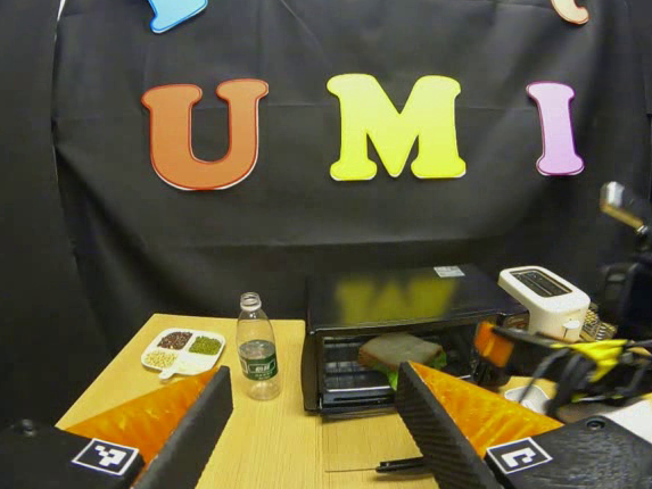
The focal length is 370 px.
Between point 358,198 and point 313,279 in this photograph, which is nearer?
point 313,279

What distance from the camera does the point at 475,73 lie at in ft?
2.50

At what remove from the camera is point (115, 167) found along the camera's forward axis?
0.74m

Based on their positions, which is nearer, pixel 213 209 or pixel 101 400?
pixel 101 400

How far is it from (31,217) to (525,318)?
96.3 centimetres

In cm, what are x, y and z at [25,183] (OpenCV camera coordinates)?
(-66.2, -13.5, 58.7)

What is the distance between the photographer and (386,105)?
0.77 meters

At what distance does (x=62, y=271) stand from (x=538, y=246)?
123.1 centimetres

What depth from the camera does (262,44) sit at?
2.315 ft

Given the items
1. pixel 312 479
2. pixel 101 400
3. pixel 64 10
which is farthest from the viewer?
pixel 64 10

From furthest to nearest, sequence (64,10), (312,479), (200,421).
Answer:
(64,10) → (312,479) → (200,421)

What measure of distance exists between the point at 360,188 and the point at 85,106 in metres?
0.71

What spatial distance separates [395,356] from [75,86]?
961 mm

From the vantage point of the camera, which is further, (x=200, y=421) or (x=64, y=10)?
(x=64, y=10)

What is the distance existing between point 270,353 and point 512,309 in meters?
0.35

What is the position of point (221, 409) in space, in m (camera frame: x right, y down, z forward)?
(-0.042, 0.077, 0.129)

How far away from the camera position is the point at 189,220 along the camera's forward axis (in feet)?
2.63

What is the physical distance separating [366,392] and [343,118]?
63.7 centimetres

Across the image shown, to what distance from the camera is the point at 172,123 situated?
29.01 inches

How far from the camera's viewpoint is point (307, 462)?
0.40m

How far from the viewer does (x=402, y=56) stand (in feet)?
2.43

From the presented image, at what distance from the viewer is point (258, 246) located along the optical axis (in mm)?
832

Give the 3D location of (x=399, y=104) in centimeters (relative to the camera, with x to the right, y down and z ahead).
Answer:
(17.5, -36.8, 77.5)
